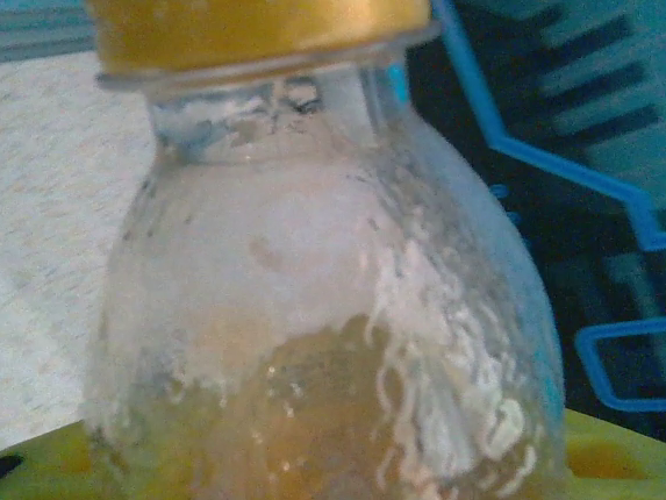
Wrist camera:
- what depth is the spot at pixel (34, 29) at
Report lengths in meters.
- Maybe 0.302 meters.
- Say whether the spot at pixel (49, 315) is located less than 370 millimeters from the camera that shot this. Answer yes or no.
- Yes
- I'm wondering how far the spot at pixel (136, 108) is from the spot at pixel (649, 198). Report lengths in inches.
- It's about 19.3 inches.
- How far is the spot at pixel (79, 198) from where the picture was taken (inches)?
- About 11.9 inches from the camera.
